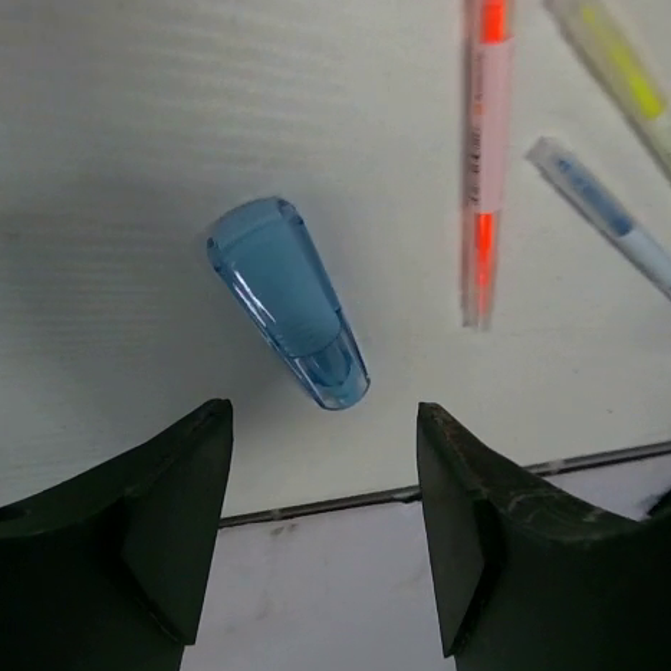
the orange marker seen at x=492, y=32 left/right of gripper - Right.
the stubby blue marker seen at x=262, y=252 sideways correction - 1.6 centimeters to the left.
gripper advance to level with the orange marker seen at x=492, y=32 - 6.7 centimeters.
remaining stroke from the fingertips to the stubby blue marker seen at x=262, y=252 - 3.3 centimeters.
